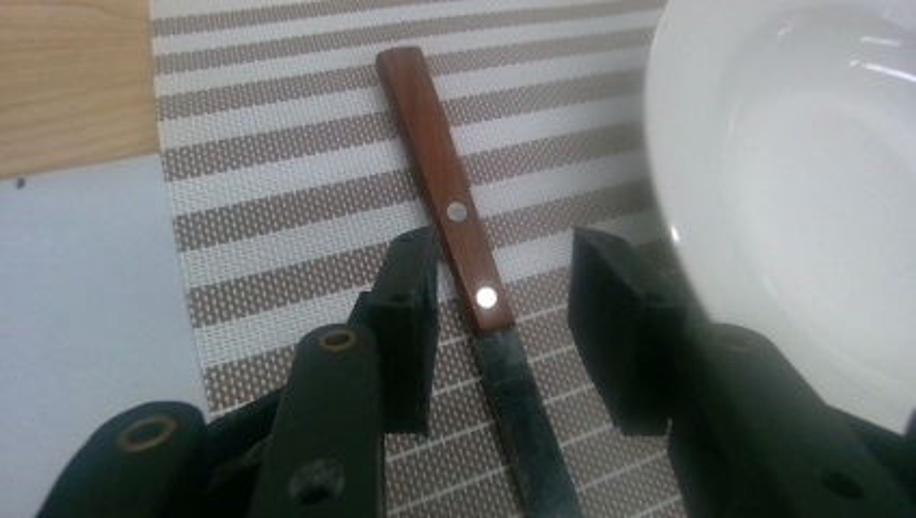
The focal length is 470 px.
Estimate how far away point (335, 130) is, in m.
0.154
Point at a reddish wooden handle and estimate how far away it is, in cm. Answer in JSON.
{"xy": [439, 182], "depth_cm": 14.6}
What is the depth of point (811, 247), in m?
0.169
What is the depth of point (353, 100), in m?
0.158
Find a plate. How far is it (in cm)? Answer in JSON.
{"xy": [802, 182], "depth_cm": 17.6}
